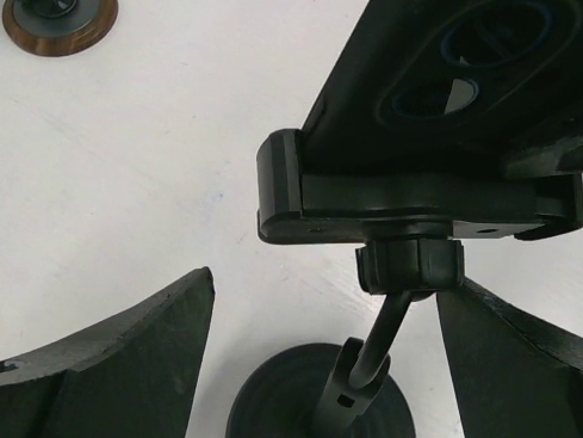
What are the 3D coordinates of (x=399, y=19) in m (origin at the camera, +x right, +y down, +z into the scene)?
(0.015, -0.027, 0.064)

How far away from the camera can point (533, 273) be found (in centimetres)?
31.9

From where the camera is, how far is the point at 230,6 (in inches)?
16.35

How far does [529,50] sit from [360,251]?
2.63 inches

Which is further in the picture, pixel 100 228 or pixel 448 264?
pixel 100 228

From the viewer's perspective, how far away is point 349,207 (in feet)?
0.35

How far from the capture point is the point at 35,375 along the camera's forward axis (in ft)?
0.23

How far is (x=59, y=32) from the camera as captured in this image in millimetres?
399

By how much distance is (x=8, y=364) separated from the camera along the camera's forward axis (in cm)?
7.9

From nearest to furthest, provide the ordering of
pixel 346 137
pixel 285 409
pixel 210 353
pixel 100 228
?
pixel 346 137, pixel 285 409, pixel 210 353, pixel 100 228

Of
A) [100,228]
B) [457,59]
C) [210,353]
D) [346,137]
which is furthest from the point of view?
[100,228]

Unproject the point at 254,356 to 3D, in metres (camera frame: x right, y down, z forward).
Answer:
(-0.024, 0.090, 0.308)

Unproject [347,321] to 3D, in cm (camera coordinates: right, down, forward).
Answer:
(3.8, 6.9, 31.3)

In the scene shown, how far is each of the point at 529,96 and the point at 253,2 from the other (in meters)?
0.38

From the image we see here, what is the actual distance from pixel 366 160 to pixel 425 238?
26 millimetres

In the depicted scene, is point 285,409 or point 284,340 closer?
point 285,409

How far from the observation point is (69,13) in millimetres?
406

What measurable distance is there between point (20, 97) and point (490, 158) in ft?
1.29

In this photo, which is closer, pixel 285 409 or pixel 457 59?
pixel 457 59

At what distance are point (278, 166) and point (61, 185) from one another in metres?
0.30

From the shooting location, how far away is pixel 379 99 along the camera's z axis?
78 mm

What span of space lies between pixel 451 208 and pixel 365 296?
21.7 centimetres

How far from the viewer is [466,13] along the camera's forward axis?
0.06m
